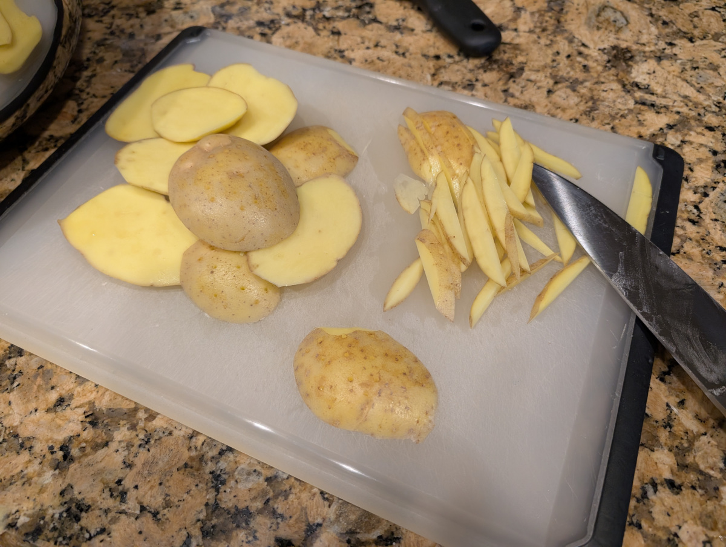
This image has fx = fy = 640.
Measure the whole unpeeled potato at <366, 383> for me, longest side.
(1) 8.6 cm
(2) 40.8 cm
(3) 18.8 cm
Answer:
1
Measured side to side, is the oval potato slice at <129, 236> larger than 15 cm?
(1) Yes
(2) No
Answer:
2
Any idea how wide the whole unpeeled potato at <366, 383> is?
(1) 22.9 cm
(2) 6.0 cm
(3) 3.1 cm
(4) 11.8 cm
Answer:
2
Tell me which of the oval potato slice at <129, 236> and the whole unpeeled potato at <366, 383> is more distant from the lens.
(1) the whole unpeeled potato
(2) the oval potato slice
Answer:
2
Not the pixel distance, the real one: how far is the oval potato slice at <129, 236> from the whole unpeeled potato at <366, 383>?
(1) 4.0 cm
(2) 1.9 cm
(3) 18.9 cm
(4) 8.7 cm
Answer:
3
